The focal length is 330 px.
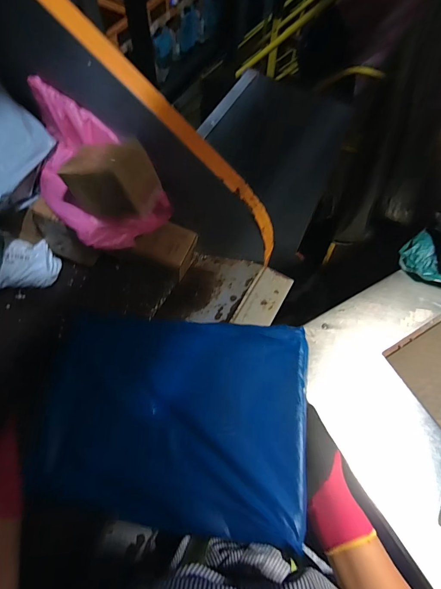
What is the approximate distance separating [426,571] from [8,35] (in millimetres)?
1047

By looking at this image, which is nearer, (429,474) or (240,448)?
(240,448)

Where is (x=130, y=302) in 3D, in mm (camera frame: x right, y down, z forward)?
(-200, 18, 741)

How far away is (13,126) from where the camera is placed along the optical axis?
58.8 cm

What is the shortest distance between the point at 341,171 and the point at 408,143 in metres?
0.384

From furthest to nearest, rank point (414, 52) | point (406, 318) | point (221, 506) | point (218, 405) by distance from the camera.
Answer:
1. point (414, 52)
2. point (406, 318)
3. point (218, 405)
4. point (221, 506)

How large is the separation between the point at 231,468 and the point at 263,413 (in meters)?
0.072

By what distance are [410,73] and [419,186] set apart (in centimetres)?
40.1

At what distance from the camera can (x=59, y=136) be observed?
640 millimetres

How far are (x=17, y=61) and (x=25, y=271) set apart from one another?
1.271 ft

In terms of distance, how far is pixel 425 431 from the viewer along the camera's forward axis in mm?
504

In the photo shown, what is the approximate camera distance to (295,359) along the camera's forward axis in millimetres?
419

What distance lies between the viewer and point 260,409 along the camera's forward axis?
40.6 centimetres

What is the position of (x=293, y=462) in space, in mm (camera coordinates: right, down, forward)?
(81, 187, 373)

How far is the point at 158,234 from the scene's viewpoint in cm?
71.9

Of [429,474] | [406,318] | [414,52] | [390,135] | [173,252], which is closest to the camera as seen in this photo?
[429,474]

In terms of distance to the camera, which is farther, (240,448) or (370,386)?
(370,386)

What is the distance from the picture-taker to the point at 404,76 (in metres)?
1.162

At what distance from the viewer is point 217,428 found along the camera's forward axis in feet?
1.329

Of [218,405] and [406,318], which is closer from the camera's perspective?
[218,405]

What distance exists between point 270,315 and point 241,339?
21.0 cm

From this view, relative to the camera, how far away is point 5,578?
0.351 metres

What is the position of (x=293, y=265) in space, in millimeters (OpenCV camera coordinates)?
(374, -147, 1713)
